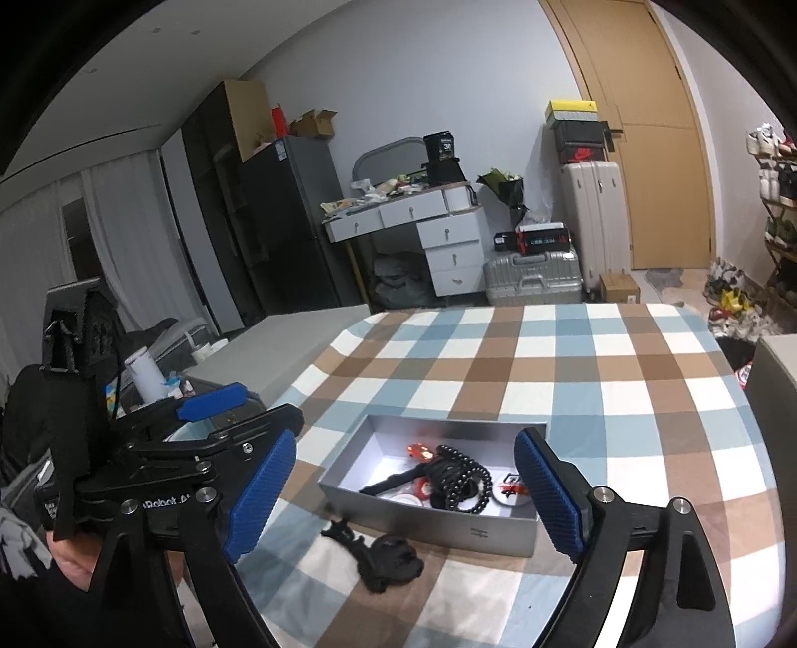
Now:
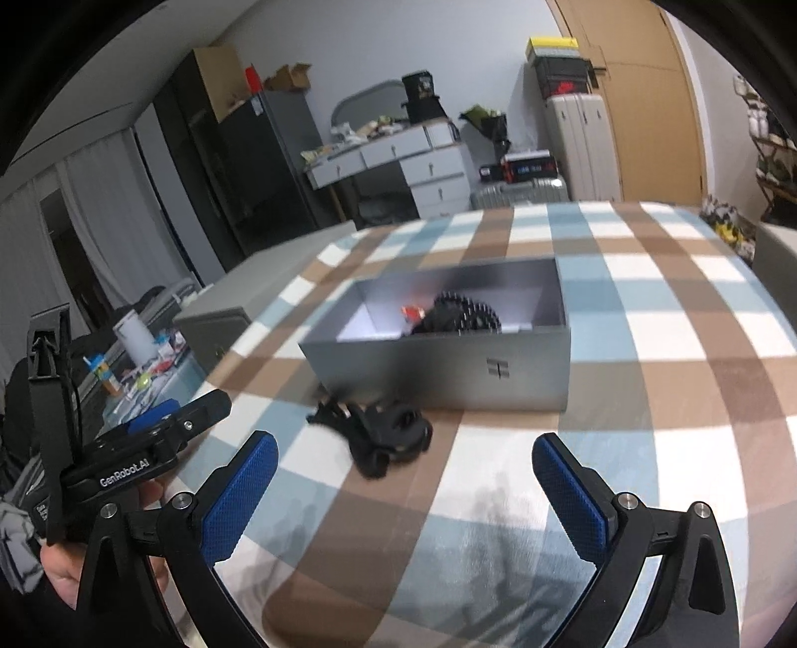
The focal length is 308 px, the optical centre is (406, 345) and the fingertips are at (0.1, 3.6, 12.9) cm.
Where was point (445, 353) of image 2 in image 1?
[438, 519]
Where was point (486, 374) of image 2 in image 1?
[469, 534]
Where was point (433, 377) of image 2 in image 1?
[427, 528]
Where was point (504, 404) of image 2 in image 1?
[482, 548]
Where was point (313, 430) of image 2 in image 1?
[326, 542]
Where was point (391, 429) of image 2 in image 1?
[391, 565]
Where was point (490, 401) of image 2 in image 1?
[471, 545]
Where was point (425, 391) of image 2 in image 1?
[420, 533]
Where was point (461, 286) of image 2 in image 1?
[460, 436]
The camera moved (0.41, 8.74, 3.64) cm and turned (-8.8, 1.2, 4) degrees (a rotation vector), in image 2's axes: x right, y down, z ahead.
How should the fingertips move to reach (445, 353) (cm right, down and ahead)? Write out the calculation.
Match in image 1: (438, 519)
Lens distortion: too large to triangulate
Depth by eye ≈ 17.6 cm
Right of the camera = (x − centre x) × depth ÷ focal length = (445 − 406) × 17.6 ÷ 308 = 2.2 cm
Down from the camera = (y − centre y) × depth ÷ focal length = (353 − 345) × 17.6 ÷ 308 = 0.5 cm
From the fingertips = (right, down, depth) − fingertips = (2.2, 0.5, 17.6) − (0.1, 3.6, 12.9) = (2.1, -3.1, 4.7) cm
Between the fingers? no
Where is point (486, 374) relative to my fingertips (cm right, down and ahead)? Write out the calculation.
Match in image 1: (469, 534)
Lens distortion: too large to triangulate
Depth by eye ≈ 17.6 cm
Right of the camera = (x − centre x) × depth ÷ focal length = (486 − 406) × 17.6 ÷ 308 = 4.6 cm
Down from the camera = (y − centre y) × depth ÷ focal length = (374 − 345) × 17.6 ÷ 308 = 1.7 cm
From the fingertips = (right, down, depth) − fingertips = (4.6, 1.7, 17.6) − (0.1, 3.6, 12.9) = (4.5, -1.9, 4.7) cm
Between the fingers? no
